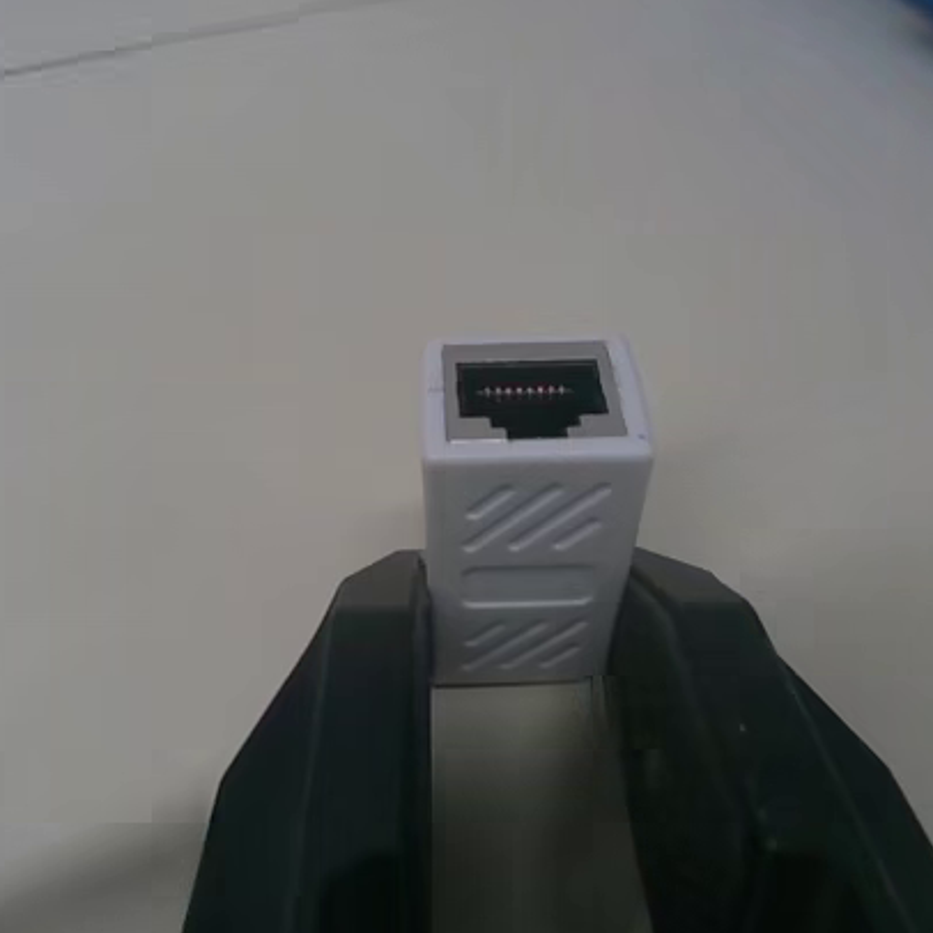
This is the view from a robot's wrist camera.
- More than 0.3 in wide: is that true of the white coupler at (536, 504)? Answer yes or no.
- yes
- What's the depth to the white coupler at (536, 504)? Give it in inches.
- 3.2 in
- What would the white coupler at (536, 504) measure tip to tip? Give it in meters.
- 0.035 m
